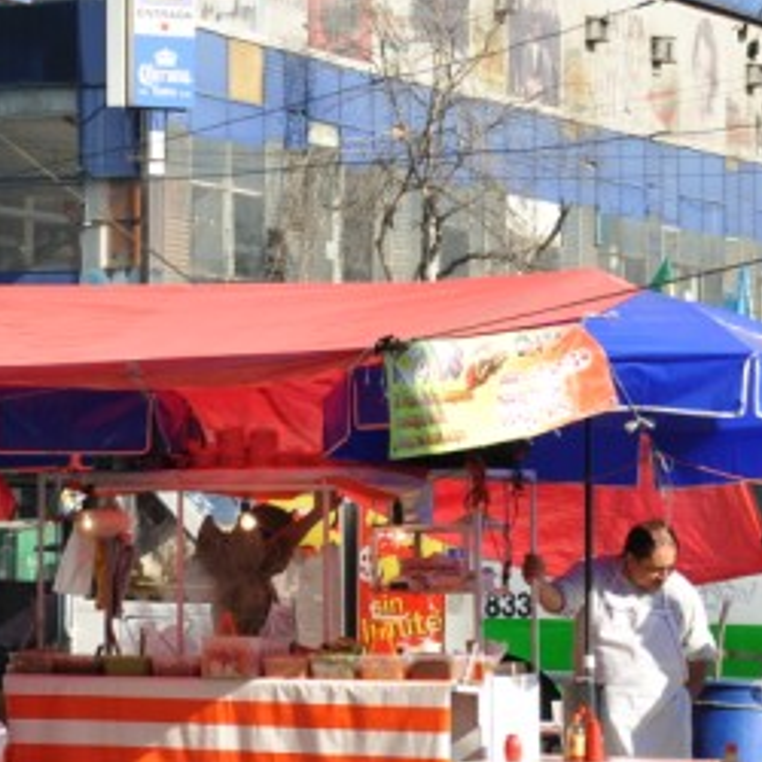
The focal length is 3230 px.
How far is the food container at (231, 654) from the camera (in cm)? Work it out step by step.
Endpoints: (201, 657), (262, 657)
Actual size ≈ 24.5 cm
Size in the image = 262 - 201 = 61 px
Depth = focal length · actual size / size in the image = 3230 · 24.5 / 61 = 1297.3 cm
